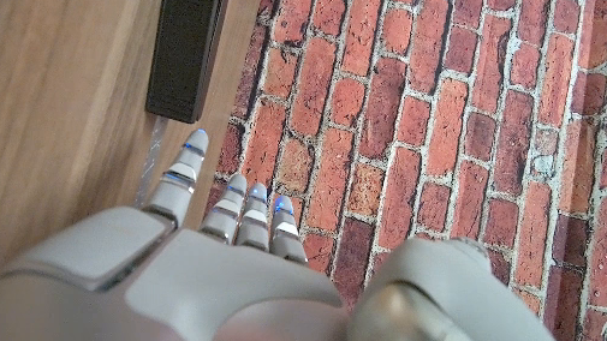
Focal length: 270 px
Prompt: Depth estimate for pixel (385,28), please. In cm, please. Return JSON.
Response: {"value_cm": 55.6}

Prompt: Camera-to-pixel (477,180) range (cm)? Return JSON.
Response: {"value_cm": 55.3}

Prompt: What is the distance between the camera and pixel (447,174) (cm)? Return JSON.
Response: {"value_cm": 54.4}

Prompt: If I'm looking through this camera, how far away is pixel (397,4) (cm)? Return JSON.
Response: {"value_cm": 56.6}

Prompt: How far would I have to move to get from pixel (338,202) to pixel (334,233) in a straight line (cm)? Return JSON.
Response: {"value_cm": 5.4}

